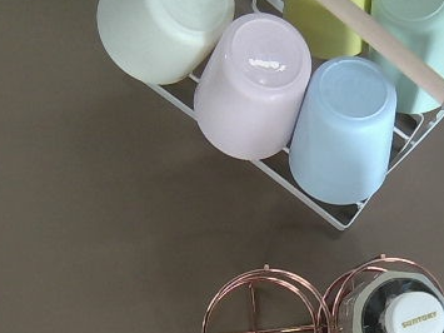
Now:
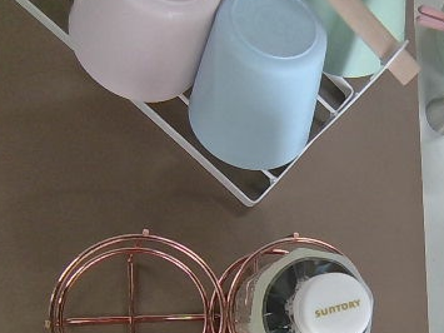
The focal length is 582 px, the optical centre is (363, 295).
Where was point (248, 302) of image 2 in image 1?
[349, 316]
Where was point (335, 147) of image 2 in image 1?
[411, 169]
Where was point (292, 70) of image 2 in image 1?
[369, 126]
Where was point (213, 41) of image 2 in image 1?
[306, 111]
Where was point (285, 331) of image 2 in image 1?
out of view
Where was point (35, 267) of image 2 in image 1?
[178, 297]
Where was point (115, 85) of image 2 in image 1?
[232, 151]
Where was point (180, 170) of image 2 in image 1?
[283, 206]
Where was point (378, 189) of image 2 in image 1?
out of view
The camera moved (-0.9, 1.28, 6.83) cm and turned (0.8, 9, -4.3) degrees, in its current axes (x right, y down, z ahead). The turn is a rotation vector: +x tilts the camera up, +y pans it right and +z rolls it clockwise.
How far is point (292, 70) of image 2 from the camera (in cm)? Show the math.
Same point in image 1: (369, 126)
Lens distortion: small
Corrected for the turn = (369, 126) rotated by (-0.8, -9, 4.3) degrees = (290, 131)
Disparity in y = 131 - 70 = 61 px
Pixels from centre = 131 - 295 = -164 px
Depth = (focal length * move down - pixels from centre * move ahead) / disparity = (582 * 1.28 - (-164) * 6.83) / 61 = (744.96 - (-1120.12)) / 61 = 1865.08 / 61 = 30.6 cm
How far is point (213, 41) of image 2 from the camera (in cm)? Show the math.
Same point in image 1: (306, 111)
Lens distortion: small
Corrected for the turn = (306, 111) rotated by (-0.8, -9, 4.3) degrees = (226, 108)
Disparity in y = 108 - 41 = 67 px
Pixels from centre = 108 - 295 = -187 px
Depth = (focal length * move down - pixels from centre * move ahead) / disparity = (582 * 1.28 - (-187) * 6.83) / 67 = (744.96 - (-1277.21)) / 67 = 2022.17 / 67 = 30.2 cm
